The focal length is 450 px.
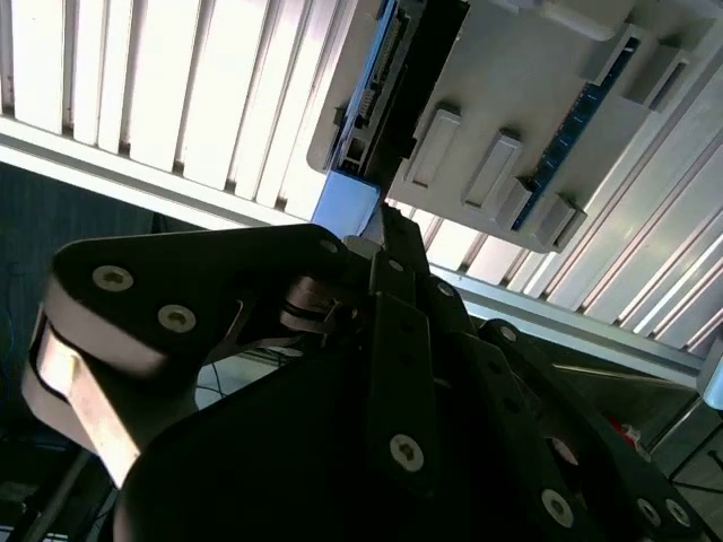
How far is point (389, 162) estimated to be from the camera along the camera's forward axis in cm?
16.9

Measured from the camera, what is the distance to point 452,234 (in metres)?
0.358

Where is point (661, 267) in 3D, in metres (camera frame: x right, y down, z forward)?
(0.252, -0.001, 0.370)

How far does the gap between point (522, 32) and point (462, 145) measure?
7.6cm

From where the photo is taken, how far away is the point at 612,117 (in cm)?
30.1

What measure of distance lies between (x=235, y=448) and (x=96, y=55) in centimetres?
32.4

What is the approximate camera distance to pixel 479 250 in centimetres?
36.5

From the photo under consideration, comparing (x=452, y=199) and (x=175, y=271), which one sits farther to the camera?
(x=452, y=199)

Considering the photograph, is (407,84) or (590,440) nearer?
(590,440)

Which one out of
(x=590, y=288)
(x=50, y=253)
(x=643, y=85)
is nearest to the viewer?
(x=643, y=85)

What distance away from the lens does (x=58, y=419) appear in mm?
84

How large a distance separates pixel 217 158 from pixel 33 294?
146.4 centimetres

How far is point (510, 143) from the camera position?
0.987 ft

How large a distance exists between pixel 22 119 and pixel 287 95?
19.1 centimetres

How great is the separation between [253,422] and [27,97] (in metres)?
0.352

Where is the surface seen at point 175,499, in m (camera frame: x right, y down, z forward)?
(-0.022, 0.028, 0.053)

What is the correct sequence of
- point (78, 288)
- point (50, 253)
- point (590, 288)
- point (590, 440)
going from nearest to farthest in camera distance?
point (78, 288), point (590, 440), point (590, 288), point (50, 253)

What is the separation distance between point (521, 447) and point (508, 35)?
0.275 m

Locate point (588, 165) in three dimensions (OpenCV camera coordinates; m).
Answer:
(0.163, -0.074, 0.318)

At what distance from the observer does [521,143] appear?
0.983 feet

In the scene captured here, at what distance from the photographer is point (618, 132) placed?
1.003ft

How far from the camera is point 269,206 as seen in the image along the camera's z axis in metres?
0.349

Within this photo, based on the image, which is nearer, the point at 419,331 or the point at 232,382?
the point at 419,331
